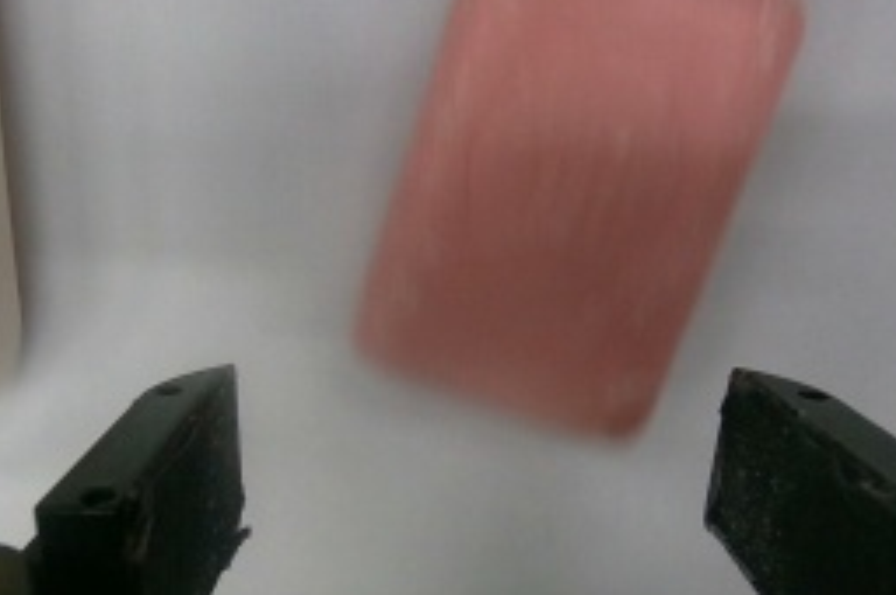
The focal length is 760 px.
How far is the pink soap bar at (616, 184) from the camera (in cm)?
11.7
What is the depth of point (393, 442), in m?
0.156
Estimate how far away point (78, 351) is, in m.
0.158
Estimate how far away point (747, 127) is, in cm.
11.3
